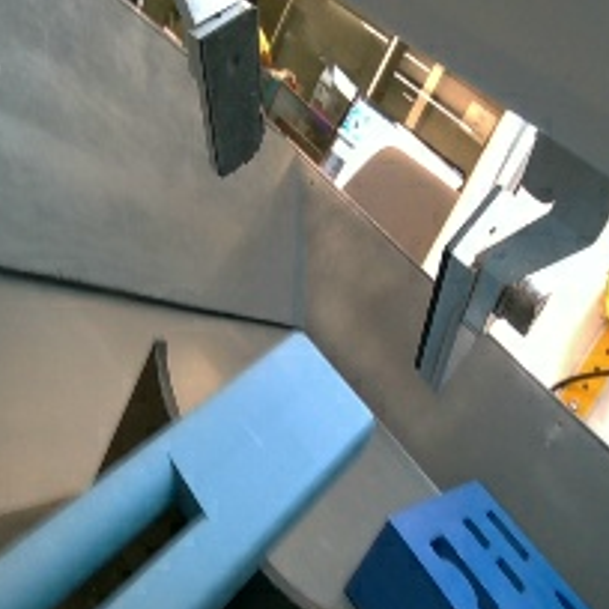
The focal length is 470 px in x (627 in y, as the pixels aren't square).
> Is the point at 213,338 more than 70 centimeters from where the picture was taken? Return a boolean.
False
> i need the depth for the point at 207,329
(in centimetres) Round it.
45 centimeters.
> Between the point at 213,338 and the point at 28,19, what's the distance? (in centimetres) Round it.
24 centimeters.
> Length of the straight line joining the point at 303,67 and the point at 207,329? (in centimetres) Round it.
440 centimeters.
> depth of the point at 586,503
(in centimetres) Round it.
49 centimeters.
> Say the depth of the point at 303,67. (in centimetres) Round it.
450 centimeters.
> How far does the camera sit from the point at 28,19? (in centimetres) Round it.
34 centimeters.
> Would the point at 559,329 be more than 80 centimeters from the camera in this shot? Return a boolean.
False
